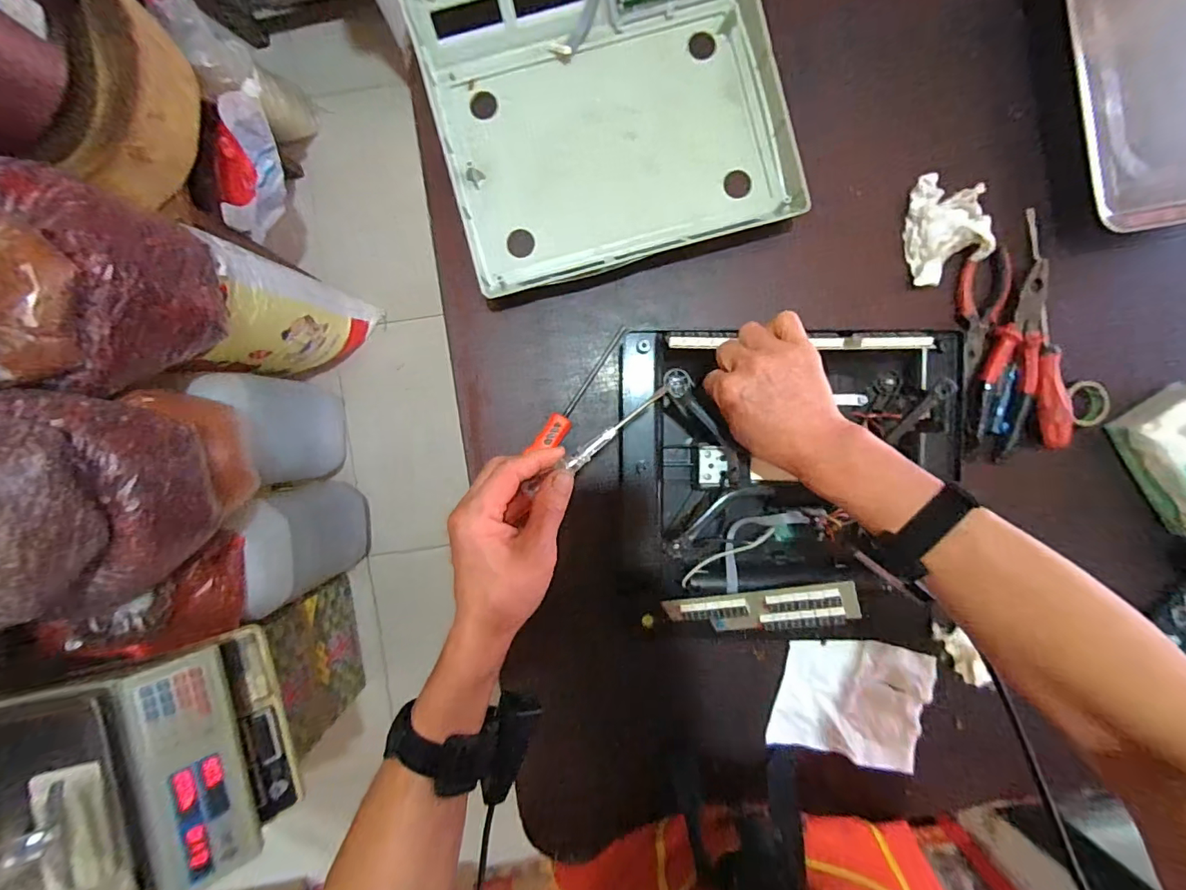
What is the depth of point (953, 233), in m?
0.507
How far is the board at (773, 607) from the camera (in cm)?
49.5
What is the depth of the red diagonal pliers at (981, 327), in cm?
53.4
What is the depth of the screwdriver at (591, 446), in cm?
37.8
